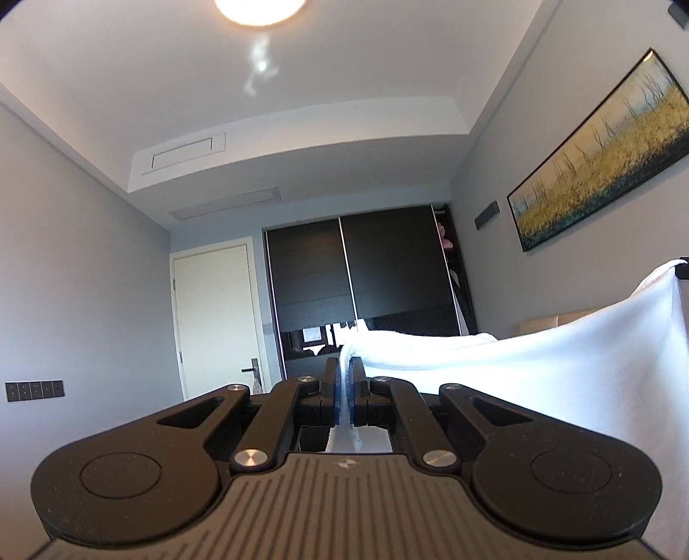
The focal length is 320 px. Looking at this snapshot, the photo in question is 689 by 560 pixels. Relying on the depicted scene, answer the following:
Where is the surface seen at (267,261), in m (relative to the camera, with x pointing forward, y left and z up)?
(2.907, 0.720, 0.242)

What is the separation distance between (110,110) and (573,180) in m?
2.863

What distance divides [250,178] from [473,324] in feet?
7.581

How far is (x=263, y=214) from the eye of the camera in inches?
115.93

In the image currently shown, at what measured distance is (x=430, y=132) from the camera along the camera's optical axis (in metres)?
2.137

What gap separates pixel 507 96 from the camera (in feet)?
5.508

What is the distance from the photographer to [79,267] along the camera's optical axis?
1536 millimetres

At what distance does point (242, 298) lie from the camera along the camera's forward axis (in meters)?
2.787

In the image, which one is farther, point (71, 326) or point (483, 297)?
point (483, 297)

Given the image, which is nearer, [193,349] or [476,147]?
[476,147]

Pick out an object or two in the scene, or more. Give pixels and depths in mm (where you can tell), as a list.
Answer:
- white door [215,318]: 2742 mm
- dark sliding wardrobe [361,280]: 2882 mm
- white garment [538,362]

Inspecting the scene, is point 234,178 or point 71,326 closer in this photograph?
point 71,326

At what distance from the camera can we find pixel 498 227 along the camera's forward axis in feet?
7.364

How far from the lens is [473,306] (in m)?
2.852

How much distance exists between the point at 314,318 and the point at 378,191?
1331mm

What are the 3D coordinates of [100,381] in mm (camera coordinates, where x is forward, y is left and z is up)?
(1549, 1560, -600)

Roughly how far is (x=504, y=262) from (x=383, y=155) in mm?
1250

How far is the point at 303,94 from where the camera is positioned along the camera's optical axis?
1.979m
